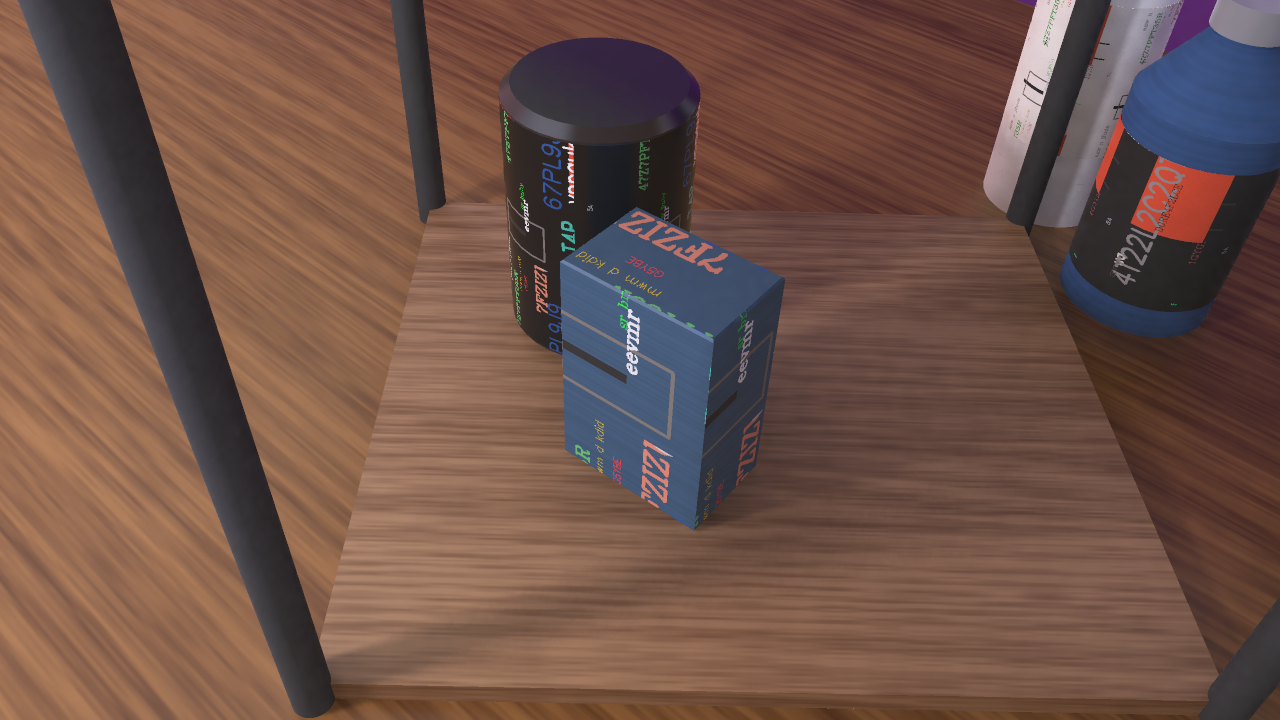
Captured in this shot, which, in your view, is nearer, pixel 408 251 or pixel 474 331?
pixel 474 331

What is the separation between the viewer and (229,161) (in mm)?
553

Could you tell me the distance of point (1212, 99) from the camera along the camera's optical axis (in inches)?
16.00

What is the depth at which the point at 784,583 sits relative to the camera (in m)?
0.361

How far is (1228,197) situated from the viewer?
1.384 ft

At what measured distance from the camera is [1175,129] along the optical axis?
41.4cm

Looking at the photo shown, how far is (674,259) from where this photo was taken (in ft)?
1.118

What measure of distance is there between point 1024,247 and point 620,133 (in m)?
0.237

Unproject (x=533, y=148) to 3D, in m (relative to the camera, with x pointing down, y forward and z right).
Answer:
(-0.074, 0.373, -0.037)

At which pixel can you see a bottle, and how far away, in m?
[1182, 178], 0.422 m

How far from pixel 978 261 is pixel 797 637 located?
228 millimetres

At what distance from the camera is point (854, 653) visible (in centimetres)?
34.2

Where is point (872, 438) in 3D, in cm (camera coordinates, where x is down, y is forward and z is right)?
(3.0, 41.1, 9.0)

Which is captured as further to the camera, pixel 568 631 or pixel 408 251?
pixel 408 251

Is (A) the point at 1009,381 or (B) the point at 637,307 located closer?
(B) the point at 637,307

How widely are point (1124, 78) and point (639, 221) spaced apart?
261 millimetres

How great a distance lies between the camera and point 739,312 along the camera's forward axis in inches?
12.71

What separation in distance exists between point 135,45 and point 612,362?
45.6cm
